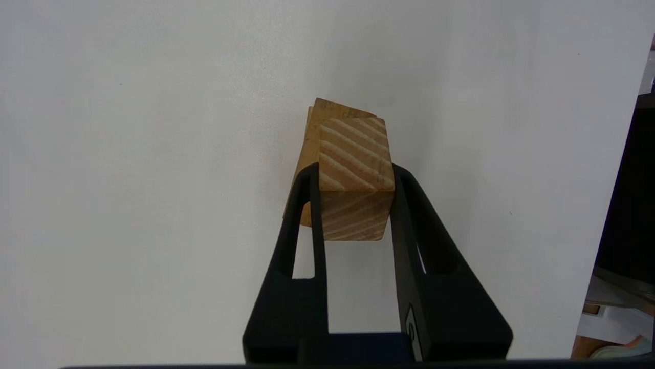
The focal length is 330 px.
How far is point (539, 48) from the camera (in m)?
0.193
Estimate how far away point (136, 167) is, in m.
0.189
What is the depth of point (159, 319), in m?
0.205
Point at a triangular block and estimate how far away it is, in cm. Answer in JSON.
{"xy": [355, 171], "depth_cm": 11.4}
